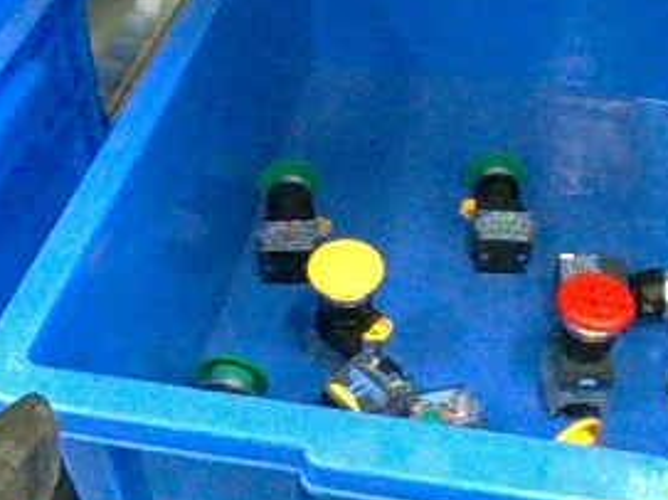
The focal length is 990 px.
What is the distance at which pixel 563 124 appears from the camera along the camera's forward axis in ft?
2.316

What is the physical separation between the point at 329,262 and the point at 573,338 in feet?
0.449

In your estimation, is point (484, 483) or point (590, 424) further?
point (590, 424)

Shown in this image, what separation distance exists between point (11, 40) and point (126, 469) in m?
0.232

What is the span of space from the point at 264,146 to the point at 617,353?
0.823 ft

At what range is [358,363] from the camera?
520 mm

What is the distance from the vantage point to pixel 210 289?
21.30 inches

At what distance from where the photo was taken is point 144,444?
1.081 feet

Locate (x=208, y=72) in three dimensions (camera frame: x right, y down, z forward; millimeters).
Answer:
(-63, -90, 501)

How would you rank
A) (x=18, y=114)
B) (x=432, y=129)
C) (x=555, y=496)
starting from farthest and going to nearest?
(x=432, y=129), (x=18, y=114), (x=555, y=496)

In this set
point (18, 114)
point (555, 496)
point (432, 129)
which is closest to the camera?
point (555, 496)

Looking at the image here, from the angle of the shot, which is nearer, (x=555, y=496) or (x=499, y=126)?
(x=555, y=496)

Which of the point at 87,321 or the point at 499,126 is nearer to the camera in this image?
the point at 87,321

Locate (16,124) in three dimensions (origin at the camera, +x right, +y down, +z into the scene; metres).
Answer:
(-0.151, -0.060, 0.470)

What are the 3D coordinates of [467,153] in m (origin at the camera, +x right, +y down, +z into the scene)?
(0.093, -0.067, 0.679)

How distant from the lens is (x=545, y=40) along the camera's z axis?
27.93 inches

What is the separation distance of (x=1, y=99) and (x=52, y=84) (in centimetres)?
5.0

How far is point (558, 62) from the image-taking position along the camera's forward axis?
71.7 centimetres

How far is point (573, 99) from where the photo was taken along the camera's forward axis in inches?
28.77

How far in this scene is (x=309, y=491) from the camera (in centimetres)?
32.4

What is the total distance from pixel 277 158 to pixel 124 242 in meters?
0.249

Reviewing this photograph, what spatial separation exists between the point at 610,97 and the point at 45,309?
50.4cm

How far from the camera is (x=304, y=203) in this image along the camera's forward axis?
24.07 inches
